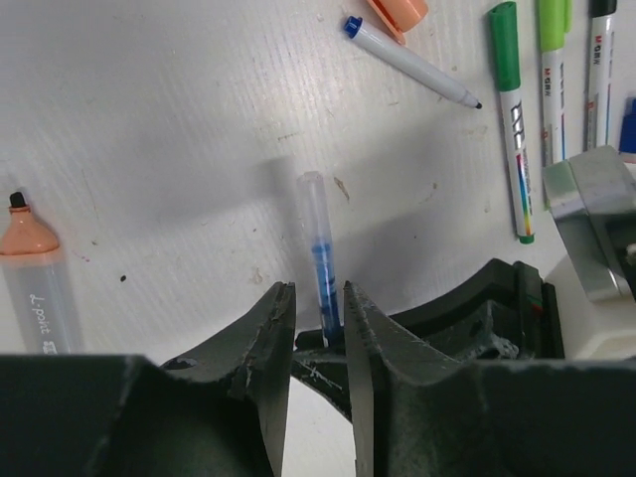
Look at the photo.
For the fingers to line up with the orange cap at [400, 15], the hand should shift 35 millimeters to the right.
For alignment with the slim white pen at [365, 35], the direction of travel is right.
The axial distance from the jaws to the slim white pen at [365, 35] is 105 millimeters.
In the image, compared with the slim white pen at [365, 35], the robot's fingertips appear lower.
